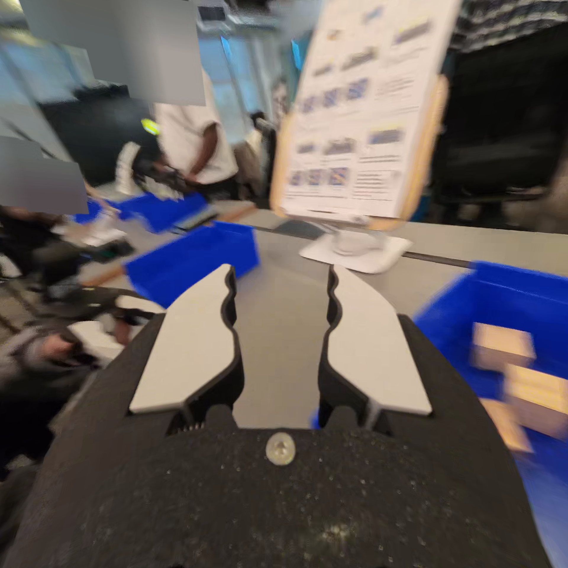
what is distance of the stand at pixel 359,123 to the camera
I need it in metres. 0.420
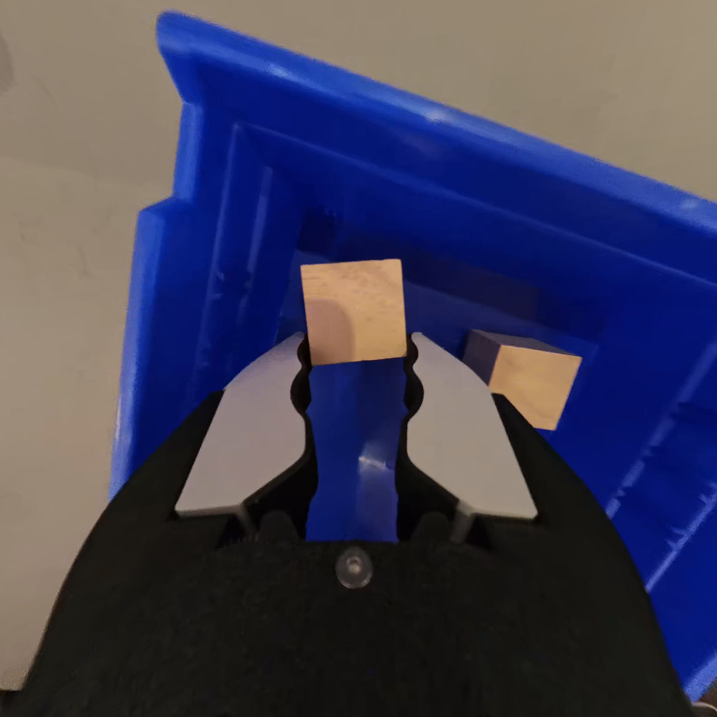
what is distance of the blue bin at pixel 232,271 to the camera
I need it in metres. 0.102
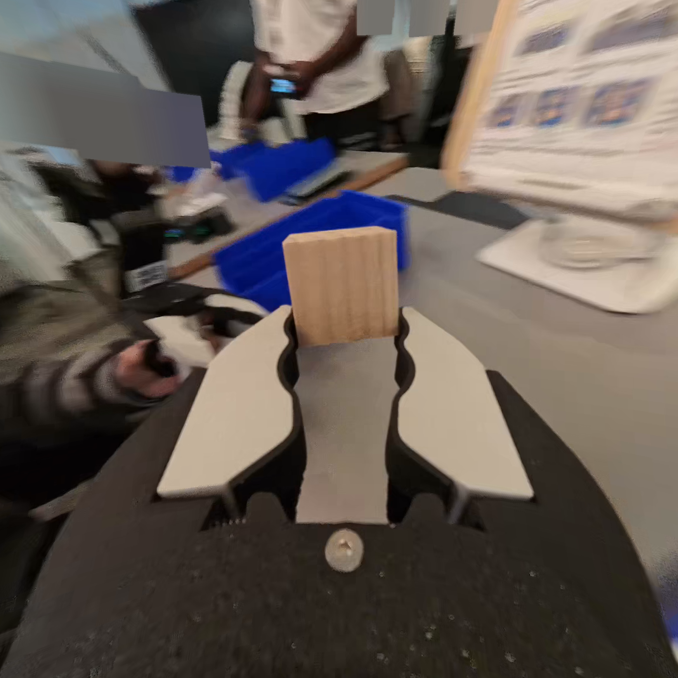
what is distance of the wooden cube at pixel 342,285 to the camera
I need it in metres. 0.112
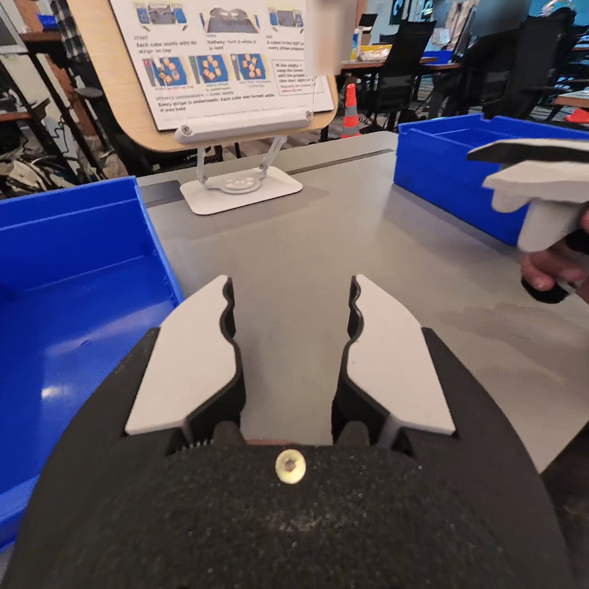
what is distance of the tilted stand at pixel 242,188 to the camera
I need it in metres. 0.496
